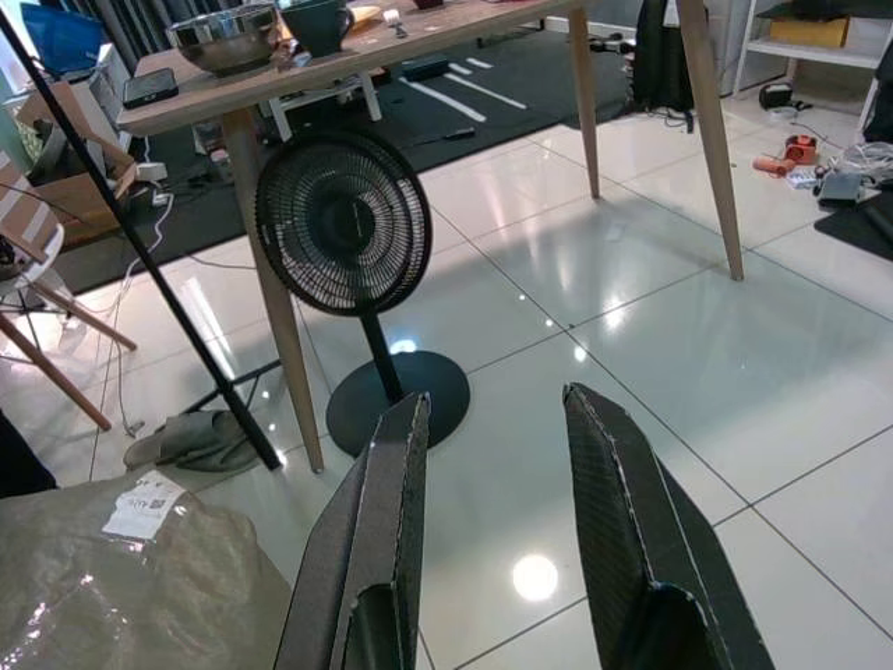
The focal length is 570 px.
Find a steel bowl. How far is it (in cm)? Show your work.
Pixel: (230, 41)
Opposite edges: (180, 52), (274, 31)
Span in pixels = √((274 − 180)² + (52 − 31)²) = 96 px
True span ≈ 13.2 cm
Distance = focal length × true span ÷ span in pixels = 570 × 13.2 ÷ 96 = 78.4 cm
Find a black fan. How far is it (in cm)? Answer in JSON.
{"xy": [342, 205], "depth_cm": 91.0}
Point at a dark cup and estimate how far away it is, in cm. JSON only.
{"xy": [317, 24], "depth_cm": 76.1}
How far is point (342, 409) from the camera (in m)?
1.18
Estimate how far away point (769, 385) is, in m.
1.05
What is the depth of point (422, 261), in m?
0.98
